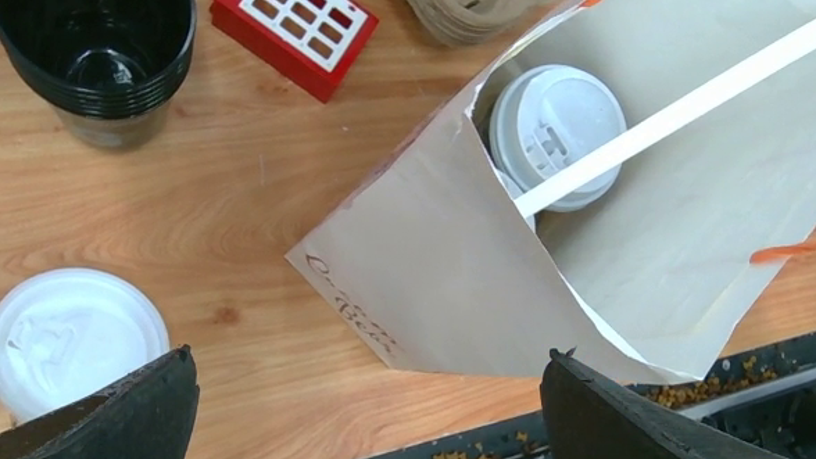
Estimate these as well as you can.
Gripper aimed at the small red gridded block, within 0.04 m? (Y/N) N.
How far do I need to slide sideways to line up with the round white lid @ (75, 326) (m)? 0.166 m to the left.
Lateral shift needed to align the end effector with the cup @ (92, 14) (m)? 0.157 m to the left.
